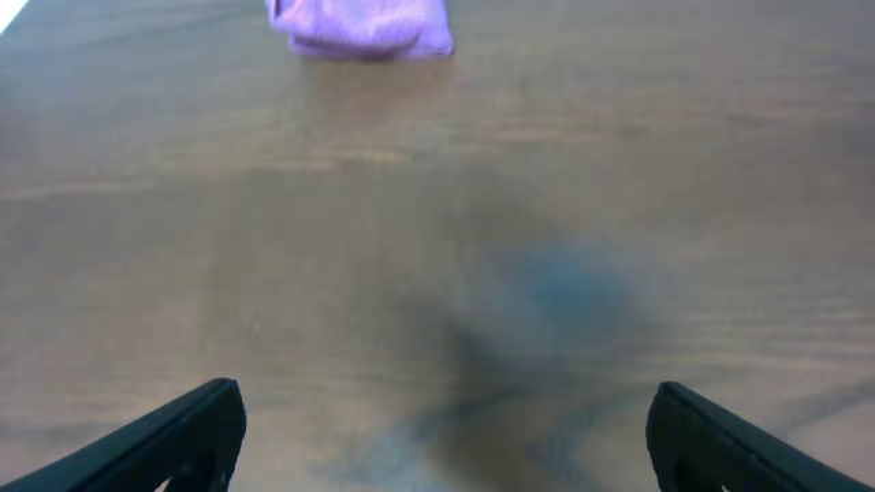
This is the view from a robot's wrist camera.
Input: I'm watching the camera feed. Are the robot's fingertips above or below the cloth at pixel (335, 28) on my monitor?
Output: The robot's fingertips appear below the cloth at pixel (335, 28) in the picture.
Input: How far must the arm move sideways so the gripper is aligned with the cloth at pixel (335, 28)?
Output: Roughly 8.9 centimeters left.
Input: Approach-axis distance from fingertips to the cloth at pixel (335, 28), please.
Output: Roughly 34.3 centimeters ahead of the tips.
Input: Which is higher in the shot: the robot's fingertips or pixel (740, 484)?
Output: In the shot, the robot's fingertips appear higher than pixel (740, 484).
